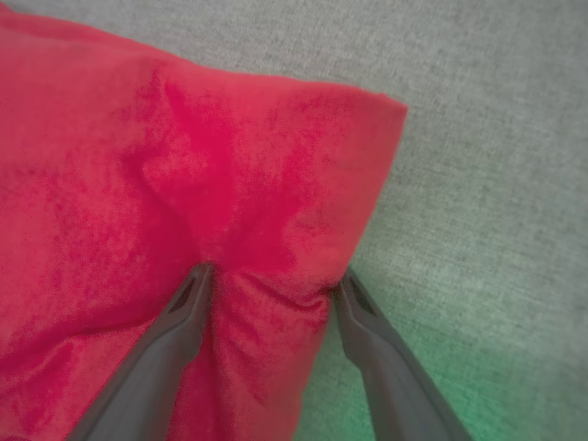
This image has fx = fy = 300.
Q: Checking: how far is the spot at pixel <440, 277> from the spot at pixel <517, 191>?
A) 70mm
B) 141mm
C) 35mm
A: C) 35mm
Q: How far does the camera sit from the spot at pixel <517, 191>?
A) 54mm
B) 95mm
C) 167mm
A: B) 95mm
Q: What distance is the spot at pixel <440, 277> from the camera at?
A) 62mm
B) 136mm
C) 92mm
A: C) 92mm
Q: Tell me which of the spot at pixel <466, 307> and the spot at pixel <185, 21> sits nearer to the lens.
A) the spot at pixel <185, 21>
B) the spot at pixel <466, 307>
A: B) the spot at pixel <466, 307>
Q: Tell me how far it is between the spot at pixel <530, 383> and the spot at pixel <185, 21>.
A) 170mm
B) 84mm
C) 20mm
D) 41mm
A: A) 170mm
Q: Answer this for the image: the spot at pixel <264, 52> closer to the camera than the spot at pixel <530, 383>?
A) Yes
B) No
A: B) No
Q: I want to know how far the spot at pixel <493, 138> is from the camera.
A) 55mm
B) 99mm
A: B) 99mm
